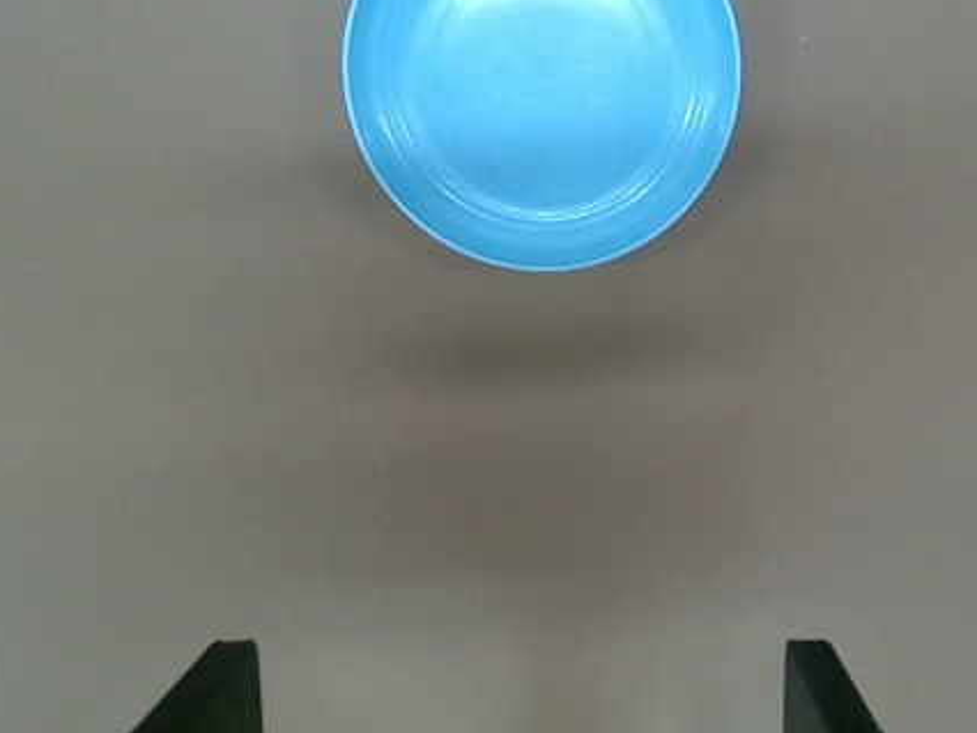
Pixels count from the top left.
> from the fingertips, is the blue plate at [545, 67] under 6 in away
nope
